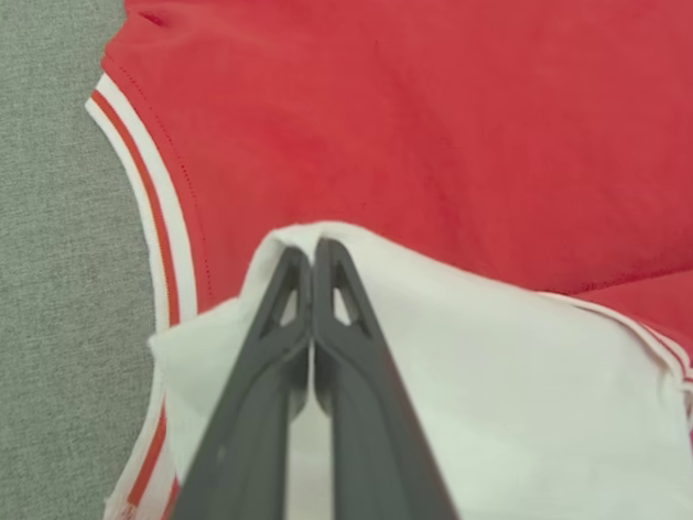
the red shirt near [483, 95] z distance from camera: 20.1 centimeters
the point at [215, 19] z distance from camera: 18.9 centimeters
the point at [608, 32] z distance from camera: 22.6 centimeters
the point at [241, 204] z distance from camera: 17.7 centimeters
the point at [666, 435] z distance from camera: 14.0 centimeters
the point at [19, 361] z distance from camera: 16.2 centimeters
